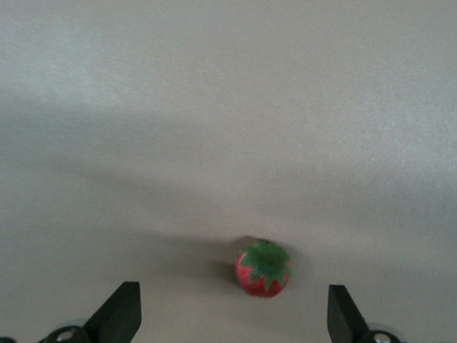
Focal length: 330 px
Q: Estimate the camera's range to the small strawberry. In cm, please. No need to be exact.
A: 18 centimeters
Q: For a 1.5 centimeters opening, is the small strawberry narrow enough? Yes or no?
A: no
